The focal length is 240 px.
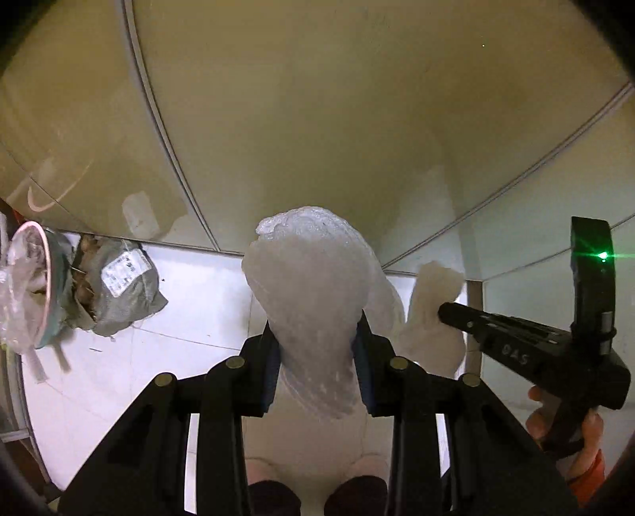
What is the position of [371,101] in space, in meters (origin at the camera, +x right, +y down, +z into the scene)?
(0.037, -0.106, 0.140)

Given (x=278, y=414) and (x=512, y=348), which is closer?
(x=512, y=348)

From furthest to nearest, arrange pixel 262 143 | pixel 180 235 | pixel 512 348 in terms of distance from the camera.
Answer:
1. pixel 180 235
2. pixel 262 143
3. pixel 512 348

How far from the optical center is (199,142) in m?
0.18

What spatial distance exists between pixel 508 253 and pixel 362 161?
39.6 centimetres

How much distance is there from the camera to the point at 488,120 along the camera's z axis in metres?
0.13

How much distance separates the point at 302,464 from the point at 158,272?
0.57 m

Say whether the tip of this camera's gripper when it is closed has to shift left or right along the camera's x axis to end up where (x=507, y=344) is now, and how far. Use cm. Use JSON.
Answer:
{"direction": "right", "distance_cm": 10.1}

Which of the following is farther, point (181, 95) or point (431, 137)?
point (431, 137)

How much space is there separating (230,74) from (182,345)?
0.52m

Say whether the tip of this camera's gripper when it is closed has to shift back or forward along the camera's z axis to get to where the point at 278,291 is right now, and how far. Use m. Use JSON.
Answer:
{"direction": "back", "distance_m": 0.042}

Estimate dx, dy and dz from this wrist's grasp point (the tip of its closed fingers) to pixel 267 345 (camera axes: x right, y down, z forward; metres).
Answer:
(-0.019, 0.000, -0.042)

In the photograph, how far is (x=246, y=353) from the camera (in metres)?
0.08

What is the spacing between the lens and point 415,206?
271 millimetres

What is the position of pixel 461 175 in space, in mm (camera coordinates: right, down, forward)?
(142, -79, 202)

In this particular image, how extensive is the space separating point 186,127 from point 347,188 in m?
0.17

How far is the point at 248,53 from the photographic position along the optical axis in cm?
10.5

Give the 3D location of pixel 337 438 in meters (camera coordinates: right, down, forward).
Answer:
(0.047, 0.429, 0.456)

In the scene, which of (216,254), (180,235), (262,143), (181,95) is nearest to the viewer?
(181,95)

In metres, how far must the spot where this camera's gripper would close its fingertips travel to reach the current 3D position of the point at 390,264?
0.41

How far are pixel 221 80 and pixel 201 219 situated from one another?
0.26m

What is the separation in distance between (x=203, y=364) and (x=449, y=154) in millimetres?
561

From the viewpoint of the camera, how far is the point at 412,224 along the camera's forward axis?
0.32 m

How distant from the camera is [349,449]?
45.1cm

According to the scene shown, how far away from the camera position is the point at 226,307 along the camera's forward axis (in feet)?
1.64

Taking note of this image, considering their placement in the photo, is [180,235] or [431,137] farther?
[180,235]

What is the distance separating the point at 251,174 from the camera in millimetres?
234
